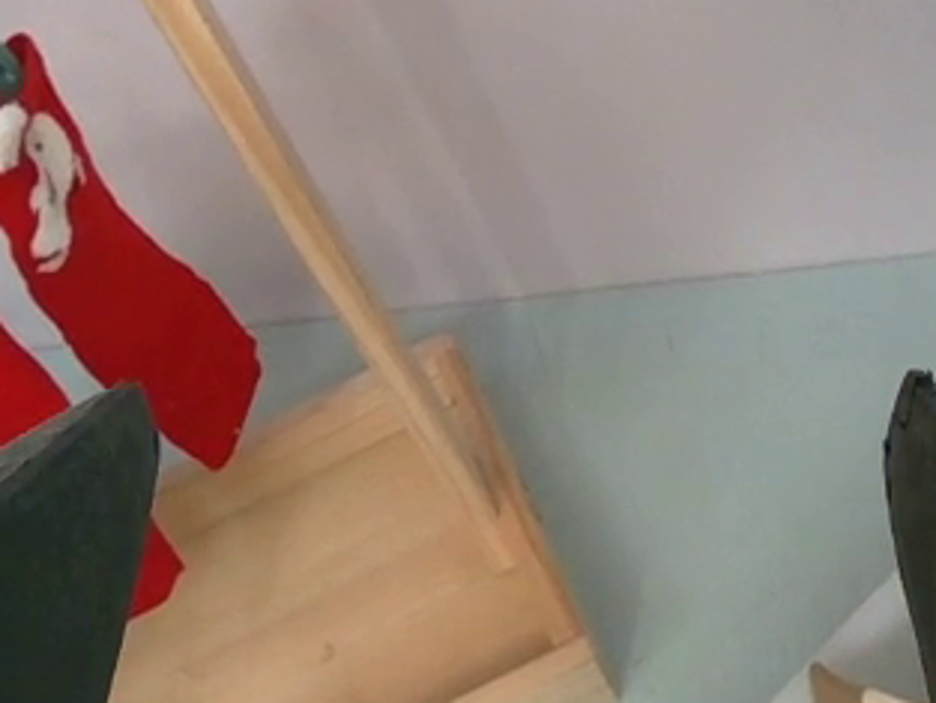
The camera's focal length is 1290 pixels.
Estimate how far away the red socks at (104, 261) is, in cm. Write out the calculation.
Physical span: about 5.4 cm
Endpoints: (39, 309), (145, 231)
Apparent span = sqrt((145 - 39)^2 + (309 - 231)^2) = 132 px
Distance from the camera = focal length * physical span / apparent span = 1290 * 5.4 / 132 = 52.8 cm
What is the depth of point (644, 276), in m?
0.83
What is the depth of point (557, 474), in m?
0.75
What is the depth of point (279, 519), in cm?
78.1
